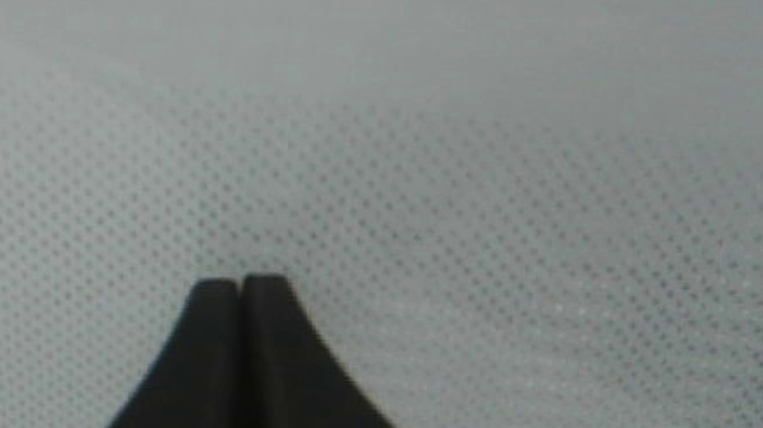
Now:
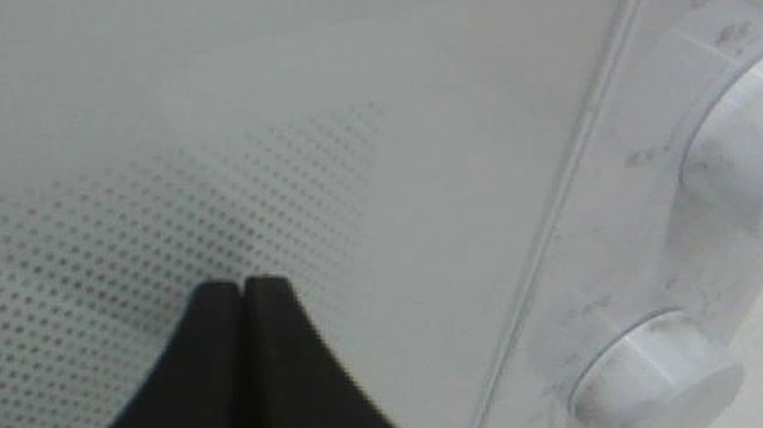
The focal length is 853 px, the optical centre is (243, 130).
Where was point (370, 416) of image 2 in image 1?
on the gripper
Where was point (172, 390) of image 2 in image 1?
on the gripper
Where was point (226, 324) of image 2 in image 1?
on the gripper
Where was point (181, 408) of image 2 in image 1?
on the gripper
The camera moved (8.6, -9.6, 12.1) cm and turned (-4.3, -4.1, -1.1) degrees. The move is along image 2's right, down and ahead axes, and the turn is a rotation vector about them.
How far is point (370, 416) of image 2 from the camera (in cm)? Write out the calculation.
In image 1: it moves with the camera, so can't triangulate
Depth by eye ≈ 8.3 cm
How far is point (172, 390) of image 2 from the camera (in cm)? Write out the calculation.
In image 1: it moves with the camera, so can't triangulate
Depth by eye ≈ 8.8 cm
